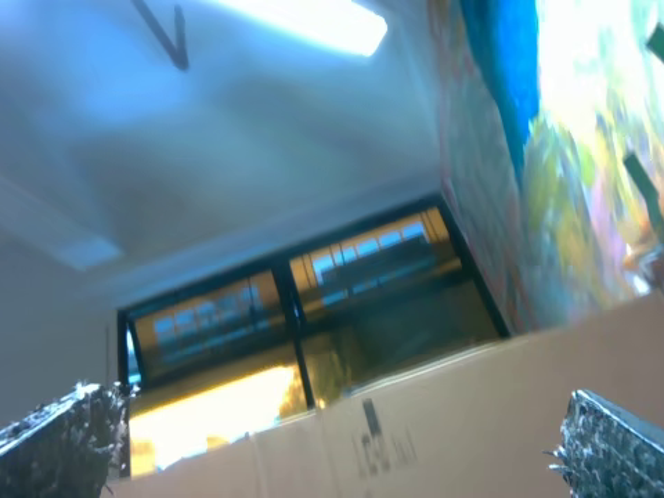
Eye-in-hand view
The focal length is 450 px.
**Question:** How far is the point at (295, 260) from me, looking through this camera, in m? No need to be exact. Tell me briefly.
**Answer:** I'd estimate 3.6 m.

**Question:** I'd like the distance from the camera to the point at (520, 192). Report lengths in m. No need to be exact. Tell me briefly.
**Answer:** About 1.5 m.

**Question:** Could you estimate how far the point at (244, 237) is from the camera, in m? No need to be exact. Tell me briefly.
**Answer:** Close to 3.3 m.

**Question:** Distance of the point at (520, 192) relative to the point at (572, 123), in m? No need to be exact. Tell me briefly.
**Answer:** Best guess: 0.5 m.

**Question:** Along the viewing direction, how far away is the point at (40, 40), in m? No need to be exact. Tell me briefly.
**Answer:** Its depth is about 1.9 m.

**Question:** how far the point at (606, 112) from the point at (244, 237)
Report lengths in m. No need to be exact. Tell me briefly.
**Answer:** approx 2.7 m

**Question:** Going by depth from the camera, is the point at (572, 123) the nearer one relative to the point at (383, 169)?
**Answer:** Yes

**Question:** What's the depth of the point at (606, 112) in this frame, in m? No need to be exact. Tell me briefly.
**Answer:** I'd say 0.9 m.

